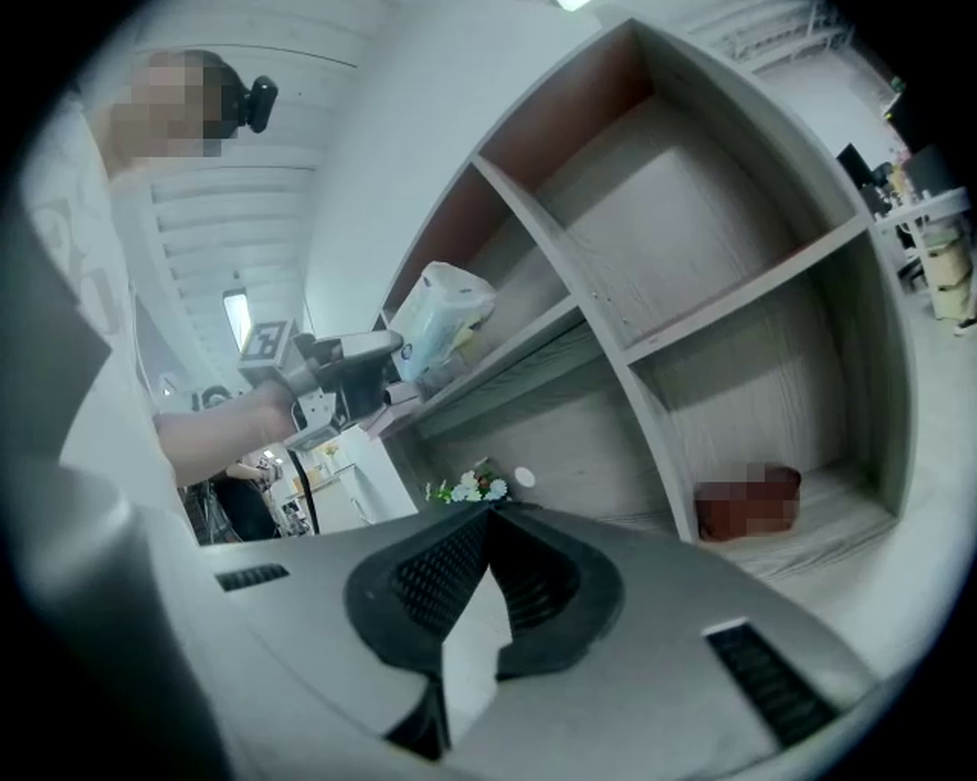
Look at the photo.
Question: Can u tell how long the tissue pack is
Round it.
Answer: About 15 centimeters

